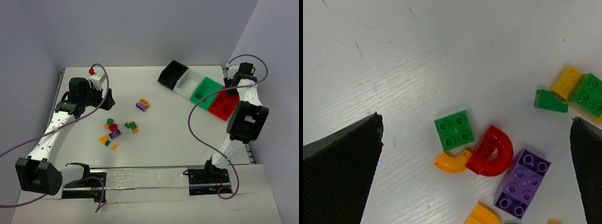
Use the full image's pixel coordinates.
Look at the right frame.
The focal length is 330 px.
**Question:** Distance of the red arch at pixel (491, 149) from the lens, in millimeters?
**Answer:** About 323 mm.

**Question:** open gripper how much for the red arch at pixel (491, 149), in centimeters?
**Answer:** About 3.9 cm.

